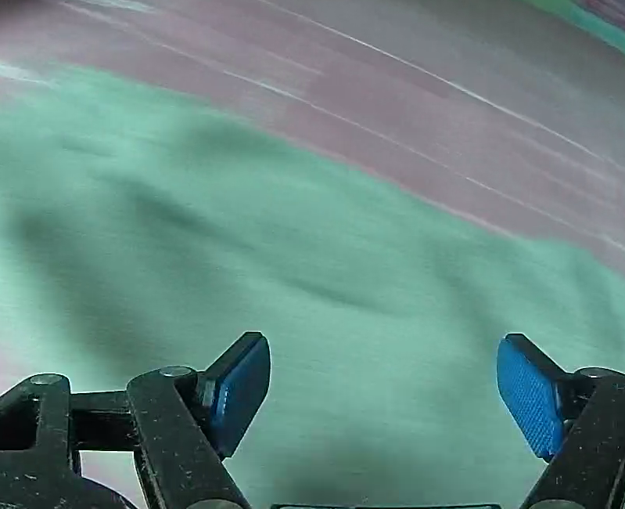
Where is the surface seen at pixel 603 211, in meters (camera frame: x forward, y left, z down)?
(0.424, -0.229, -0.031)

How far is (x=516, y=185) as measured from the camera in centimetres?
40.3

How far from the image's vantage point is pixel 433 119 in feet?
1.448

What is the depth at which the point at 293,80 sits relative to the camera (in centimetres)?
41.5

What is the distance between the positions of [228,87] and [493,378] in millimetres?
252

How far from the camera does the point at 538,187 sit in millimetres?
416

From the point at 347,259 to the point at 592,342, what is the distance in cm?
13.6

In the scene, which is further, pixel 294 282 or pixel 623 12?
pixel 623 12

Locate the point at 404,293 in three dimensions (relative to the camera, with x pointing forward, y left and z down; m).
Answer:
(0.261, -0.041, 0.018)

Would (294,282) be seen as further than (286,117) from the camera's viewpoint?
No

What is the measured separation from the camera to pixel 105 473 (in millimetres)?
146

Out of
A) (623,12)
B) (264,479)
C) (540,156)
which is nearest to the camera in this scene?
(264,479)

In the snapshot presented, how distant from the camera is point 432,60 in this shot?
1.784ft

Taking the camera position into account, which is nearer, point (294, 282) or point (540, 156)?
point (294, 282)

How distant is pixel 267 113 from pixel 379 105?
0.342ft

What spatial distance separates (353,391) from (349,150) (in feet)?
0.625

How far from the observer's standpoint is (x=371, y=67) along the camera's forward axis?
47.5 cm

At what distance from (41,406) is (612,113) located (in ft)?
2.420

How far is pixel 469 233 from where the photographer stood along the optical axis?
0.317 metres

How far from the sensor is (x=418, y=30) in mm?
608

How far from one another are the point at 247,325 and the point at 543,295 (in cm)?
16.7

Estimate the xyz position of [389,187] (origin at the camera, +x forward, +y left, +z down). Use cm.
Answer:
(33.1, -4.3, -3.8)

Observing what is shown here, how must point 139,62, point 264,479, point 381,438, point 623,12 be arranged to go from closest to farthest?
point 264,479 < point 381,438 < point 139,62 < point 623,12
